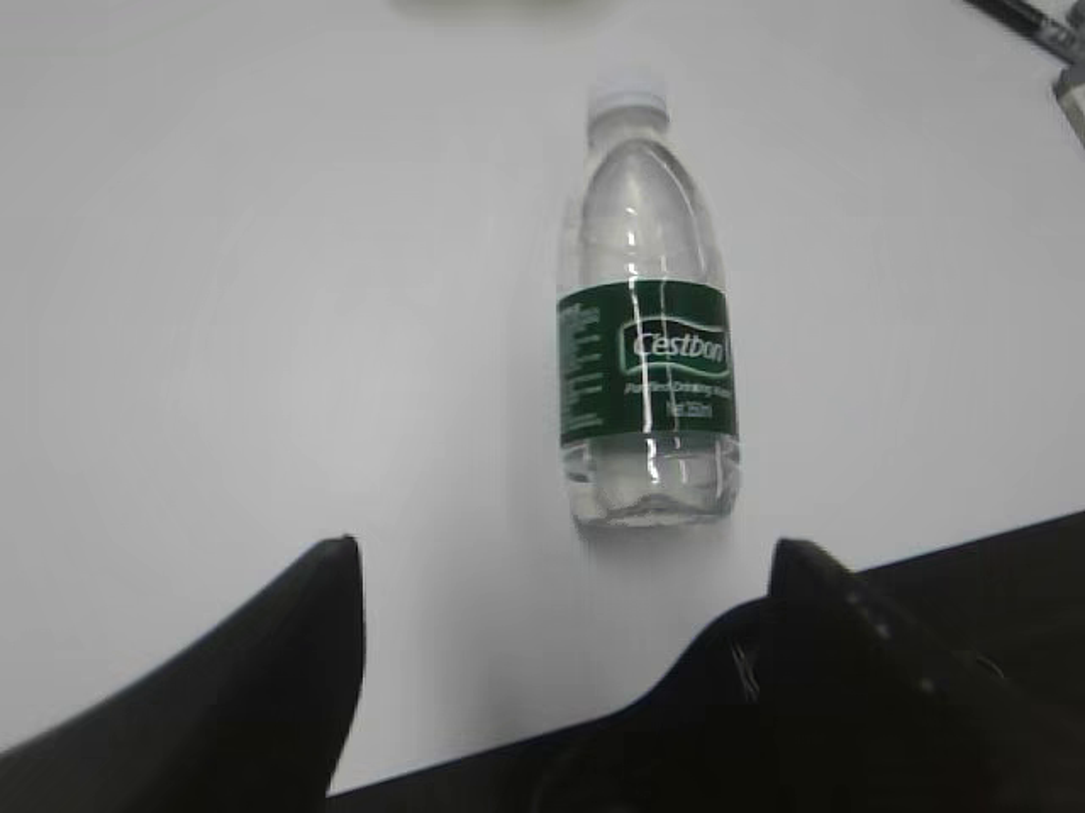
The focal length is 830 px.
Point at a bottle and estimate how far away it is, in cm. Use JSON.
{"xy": [650, 424], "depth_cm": 26.5}
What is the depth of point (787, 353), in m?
0.33
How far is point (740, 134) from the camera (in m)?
0.36
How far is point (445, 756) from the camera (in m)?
0.28
